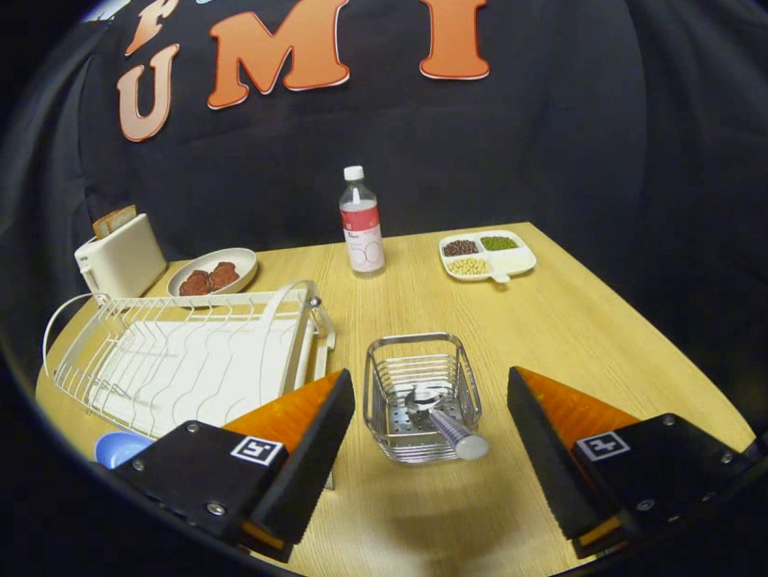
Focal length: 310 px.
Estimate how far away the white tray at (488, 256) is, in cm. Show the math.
Physical size ≈ 15.0 cm
Edges: (441, 262), (533, 253)
Size in the image = √((533 - 441)² + (262 - 253)²) = 92 px
Depth = focal length · physical size / size in the image = 310 · 15.0 / 92 = 50.5 cm
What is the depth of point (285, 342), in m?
0.337
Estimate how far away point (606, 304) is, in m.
0.358
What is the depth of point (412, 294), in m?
0.432
